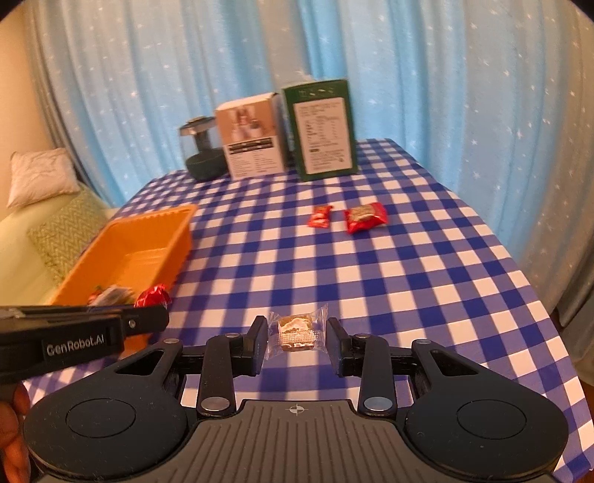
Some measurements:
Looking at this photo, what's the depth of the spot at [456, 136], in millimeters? 689
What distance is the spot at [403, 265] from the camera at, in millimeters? 335
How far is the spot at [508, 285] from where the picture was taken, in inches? 10.5
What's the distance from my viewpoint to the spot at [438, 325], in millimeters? 256
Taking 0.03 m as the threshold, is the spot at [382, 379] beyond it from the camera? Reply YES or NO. YES
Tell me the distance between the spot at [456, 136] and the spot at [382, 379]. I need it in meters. 0.876
